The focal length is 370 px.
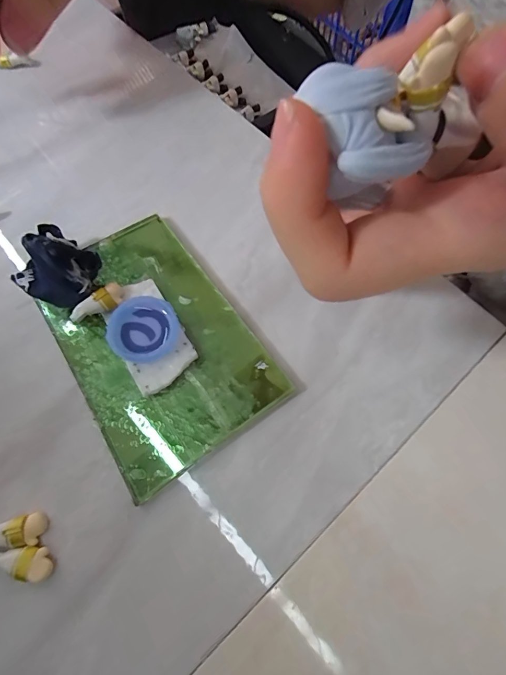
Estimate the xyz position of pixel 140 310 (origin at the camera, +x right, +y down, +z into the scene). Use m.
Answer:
(-0.045, -0.011, 0.150)

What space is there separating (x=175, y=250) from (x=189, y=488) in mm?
98

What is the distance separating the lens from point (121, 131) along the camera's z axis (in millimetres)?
194

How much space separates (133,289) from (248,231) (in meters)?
0.057

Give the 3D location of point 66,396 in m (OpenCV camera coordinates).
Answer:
(-0.073, 0.023, 0.147)

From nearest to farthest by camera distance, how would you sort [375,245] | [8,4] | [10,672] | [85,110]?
[375,245]
[10,672]
[8,4]
[85,110]

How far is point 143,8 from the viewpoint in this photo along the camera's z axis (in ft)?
0.713

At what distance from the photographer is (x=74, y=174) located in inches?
7.37

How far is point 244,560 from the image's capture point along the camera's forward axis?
4.94 inches

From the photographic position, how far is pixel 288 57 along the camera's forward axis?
538 mm

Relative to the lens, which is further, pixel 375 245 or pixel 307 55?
pixel 307 55

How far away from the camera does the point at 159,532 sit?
0.129 meters

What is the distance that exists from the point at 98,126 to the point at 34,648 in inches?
8.72

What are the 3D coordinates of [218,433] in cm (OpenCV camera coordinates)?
(-1.3, 3.5, 13.6)

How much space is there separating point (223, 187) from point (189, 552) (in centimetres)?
15.6

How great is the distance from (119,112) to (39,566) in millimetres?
208

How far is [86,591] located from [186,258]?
0.126 meters

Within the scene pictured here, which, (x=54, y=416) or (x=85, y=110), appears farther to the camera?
(x=85, y=110)

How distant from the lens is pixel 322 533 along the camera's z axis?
127mm

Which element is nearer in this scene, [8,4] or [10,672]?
[10,672]

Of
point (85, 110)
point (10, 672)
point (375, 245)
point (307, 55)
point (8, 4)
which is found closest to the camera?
point (375, 245)

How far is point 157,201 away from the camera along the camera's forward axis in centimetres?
17.9

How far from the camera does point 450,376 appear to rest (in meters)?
0.144
